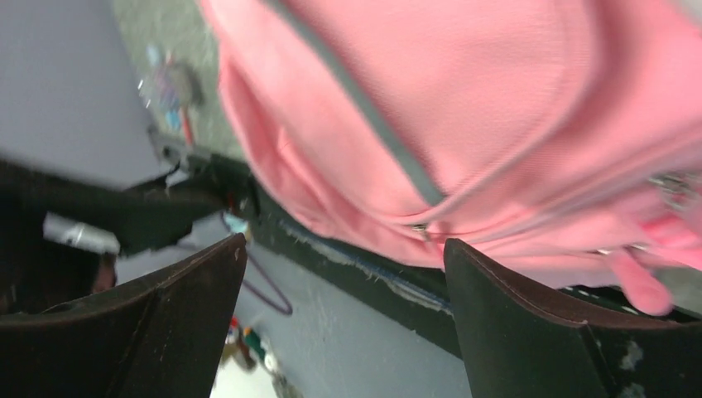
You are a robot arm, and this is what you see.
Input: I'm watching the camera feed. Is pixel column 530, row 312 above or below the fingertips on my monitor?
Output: Pixel column 530, row 312 appears below the fingertips in the picture.
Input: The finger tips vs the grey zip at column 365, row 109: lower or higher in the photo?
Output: In the photo, the finger tips appear lower than the grey zip at column 365, row 109.
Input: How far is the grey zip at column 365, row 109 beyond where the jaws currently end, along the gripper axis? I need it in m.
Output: Ignoring sideways offset, the grey zip at column 365, row 109 is ahead of the fingertips along the gripper's axis by 0.061 meters.
